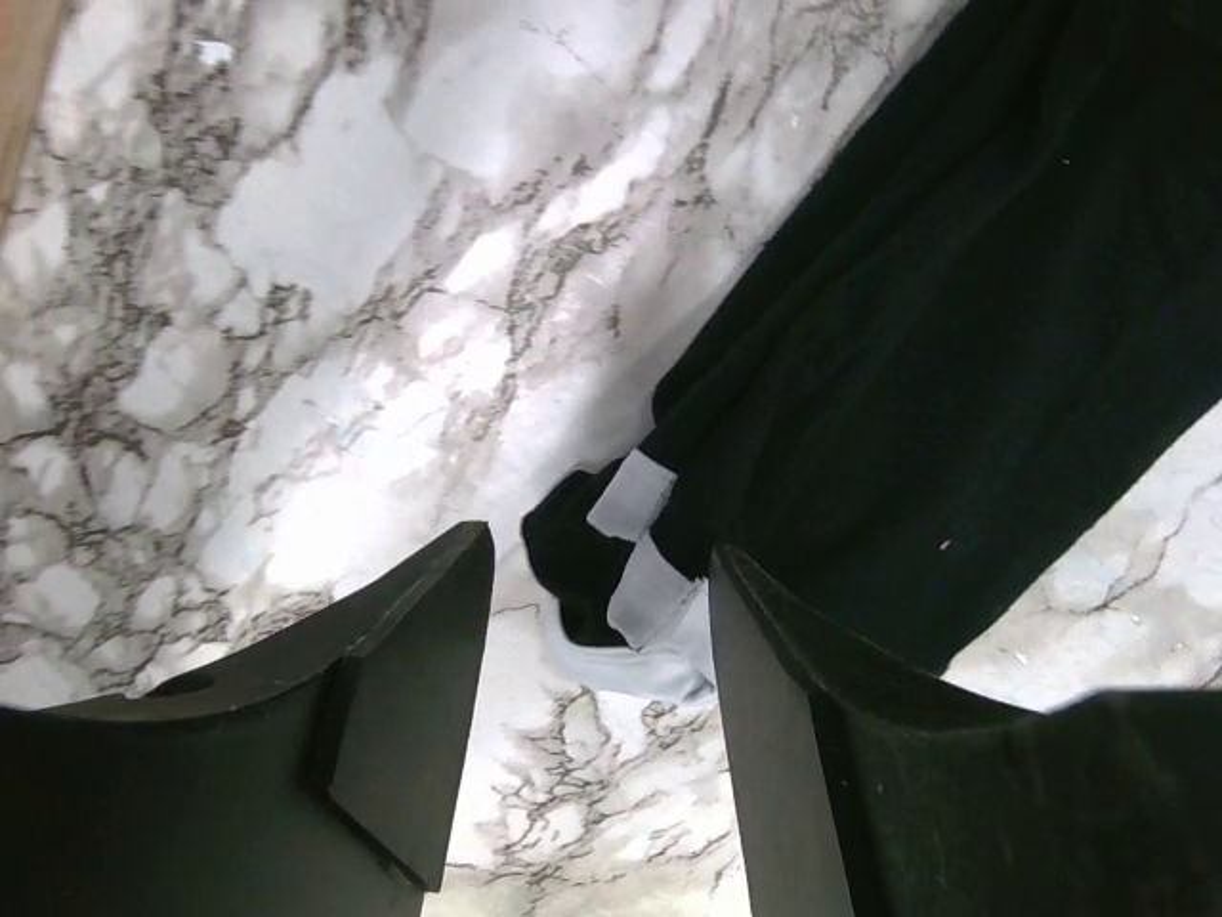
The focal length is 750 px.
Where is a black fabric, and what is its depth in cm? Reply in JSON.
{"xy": [974, 335], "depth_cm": 16.4}
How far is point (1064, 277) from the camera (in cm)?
15.8
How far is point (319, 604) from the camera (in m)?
0.224
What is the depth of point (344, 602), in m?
0.102
